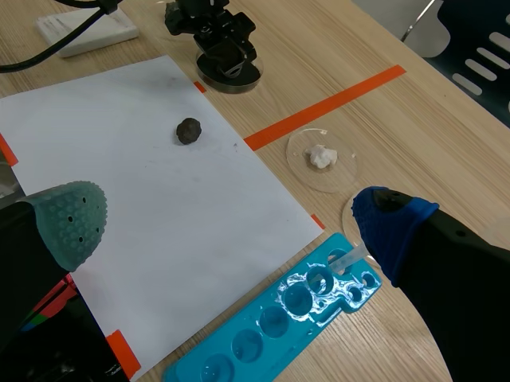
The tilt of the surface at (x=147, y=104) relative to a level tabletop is 0°.
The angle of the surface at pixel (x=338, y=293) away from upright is 86°.
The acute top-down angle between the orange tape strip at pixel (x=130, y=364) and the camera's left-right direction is 52°.
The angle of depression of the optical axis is 58°.
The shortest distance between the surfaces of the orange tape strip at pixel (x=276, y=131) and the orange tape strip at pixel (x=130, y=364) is 0.221 m.
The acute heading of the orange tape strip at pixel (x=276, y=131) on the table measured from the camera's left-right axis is 38°.
